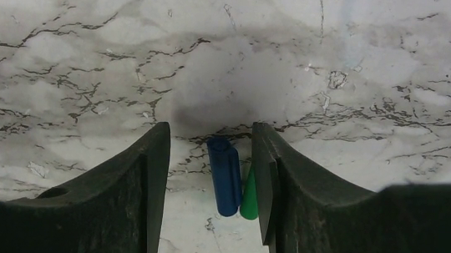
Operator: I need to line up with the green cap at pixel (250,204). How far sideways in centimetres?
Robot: right by 1.8
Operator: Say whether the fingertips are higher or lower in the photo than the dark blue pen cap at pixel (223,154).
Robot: higher
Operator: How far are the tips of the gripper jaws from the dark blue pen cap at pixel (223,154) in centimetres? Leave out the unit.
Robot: 1.5
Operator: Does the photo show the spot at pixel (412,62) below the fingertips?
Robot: no
